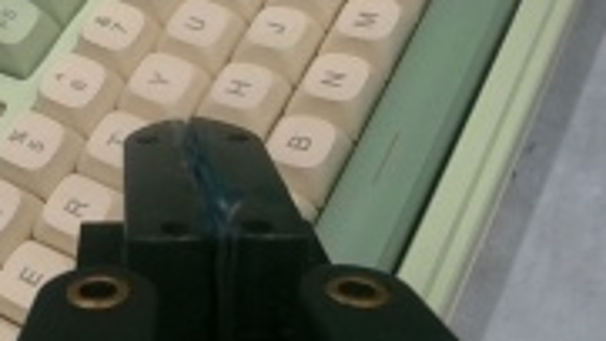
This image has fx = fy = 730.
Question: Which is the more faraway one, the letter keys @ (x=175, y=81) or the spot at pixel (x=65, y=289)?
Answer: The letter keys @ (x=175, y=81) is further away.

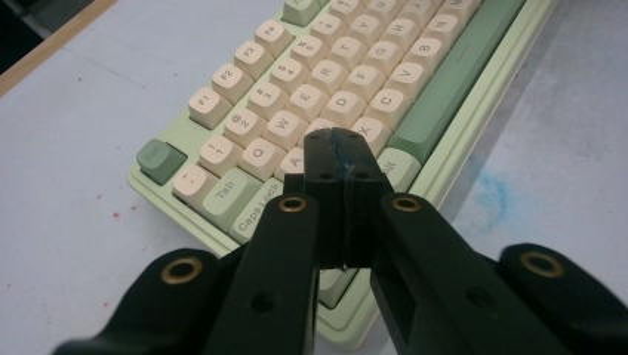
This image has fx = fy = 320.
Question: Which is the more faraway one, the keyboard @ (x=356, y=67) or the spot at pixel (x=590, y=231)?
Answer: The keyboard @ (x=356, y=67) is further away.

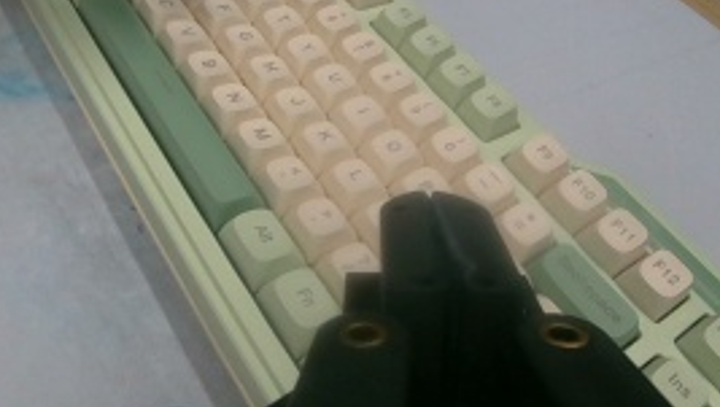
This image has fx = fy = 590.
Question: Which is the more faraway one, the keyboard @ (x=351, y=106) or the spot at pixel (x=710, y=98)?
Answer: The spot at pixel (x=710, y=98) is further away.

